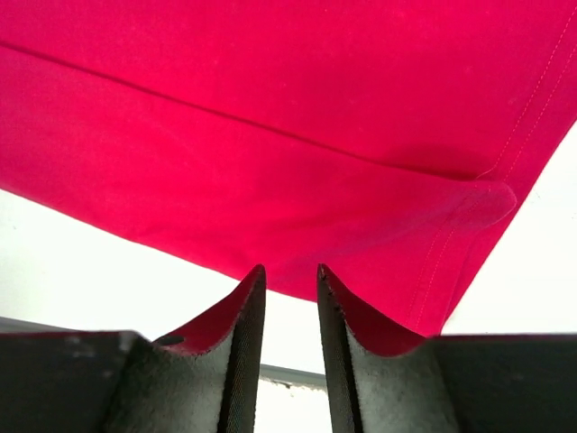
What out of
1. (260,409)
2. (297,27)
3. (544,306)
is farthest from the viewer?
(260,409)

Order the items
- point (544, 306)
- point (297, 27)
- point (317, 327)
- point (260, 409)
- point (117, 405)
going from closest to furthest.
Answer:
point (117, 405)
point (297, 27)
point (544, 306)
point (317, 327)
point (260, 409)

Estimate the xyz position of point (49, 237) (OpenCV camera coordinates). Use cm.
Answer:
(-19.9, 1.2, 28.3)

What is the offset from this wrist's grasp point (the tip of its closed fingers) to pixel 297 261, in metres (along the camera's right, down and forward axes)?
(0.003, 0.007, 0.079)

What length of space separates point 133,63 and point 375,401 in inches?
8.42

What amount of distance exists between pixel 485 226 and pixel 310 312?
12.7 cm

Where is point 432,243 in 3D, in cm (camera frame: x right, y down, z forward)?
(7.8, 1.2, 20.2)

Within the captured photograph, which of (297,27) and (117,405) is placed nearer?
(117,405)

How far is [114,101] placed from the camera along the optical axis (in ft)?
0.695

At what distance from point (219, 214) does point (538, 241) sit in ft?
0.610

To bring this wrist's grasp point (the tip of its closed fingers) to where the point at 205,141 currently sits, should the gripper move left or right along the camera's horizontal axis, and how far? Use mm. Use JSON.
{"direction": "left", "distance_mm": 52}

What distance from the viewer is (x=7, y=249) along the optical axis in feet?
0.991

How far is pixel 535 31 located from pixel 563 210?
89 mm

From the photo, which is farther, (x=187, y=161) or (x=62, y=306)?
(x=62, y=306)

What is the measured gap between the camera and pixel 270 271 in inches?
9.26

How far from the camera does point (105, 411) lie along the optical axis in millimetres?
30

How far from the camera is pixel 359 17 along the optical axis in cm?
16.5

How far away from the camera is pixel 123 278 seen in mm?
282

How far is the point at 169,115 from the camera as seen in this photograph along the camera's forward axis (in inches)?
8.20

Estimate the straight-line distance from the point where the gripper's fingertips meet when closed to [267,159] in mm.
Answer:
79

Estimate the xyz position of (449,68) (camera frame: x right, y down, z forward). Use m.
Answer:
(0.072, -0.072, 0.165)

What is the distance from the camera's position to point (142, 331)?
0.305m

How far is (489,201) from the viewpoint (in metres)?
0.171

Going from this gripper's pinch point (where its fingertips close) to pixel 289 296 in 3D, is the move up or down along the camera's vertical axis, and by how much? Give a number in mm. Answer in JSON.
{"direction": "down", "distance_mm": 34}

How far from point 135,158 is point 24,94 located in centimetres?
8.3

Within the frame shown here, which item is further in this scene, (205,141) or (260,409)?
(260,409)

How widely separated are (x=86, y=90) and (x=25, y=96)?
4.8 centimetres
